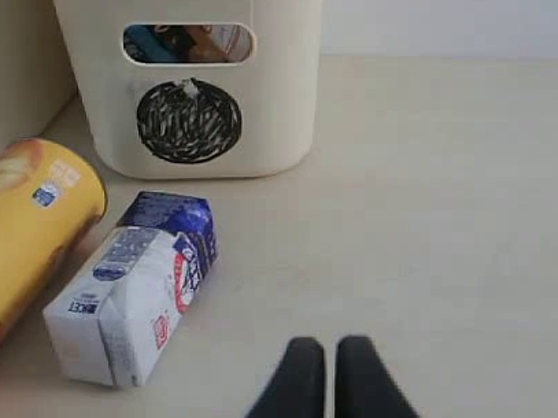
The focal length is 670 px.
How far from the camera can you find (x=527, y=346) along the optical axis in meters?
0.351

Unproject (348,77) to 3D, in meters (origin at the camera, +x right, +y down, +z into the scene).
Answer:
(0.065, -0.123, 0.627)

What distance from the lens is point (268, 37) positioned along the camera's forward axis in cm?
41.7

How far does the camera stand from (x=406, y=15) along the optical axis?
636 mm

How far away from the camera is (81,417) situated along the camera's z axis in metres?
0.328

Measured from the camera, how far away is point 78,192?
1.299ft

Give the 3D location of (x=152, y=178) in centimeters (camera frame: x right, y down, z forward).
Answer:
(-8.8, -2.1, 48.6)

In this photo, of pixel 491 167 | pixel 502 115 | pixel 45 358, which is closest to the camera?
pixel 45 358

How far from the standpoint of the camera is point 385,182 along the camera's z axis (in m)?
0.482

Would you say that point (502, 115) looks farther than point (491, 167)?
Yes

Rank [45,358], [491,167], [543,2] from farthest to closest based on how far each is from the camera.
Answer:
[543,2] > [491,167] > [45,358]

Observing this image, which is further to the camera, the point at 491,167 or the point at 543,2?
the point at 543,2

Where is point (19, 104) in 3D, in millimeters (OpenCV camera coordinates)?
(-182, -74, 501)

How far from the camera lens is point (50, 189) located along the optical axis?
38.0cm

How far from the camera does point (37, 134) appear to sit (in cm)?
53.2

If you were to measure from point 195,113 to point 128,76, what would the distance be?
0.047 m

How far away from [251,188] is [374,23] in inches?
10.09

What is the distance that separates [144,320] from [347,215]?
0.562 feet

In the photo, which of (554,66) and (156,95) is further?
(554,66)

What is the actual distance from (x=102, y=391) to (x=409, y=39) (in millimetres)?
453

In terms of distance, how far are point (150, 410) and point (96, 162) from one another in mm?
233

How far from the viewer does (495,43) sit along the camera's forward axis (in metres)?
0.643

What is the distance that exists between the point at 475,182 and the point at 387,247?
10.2 cm
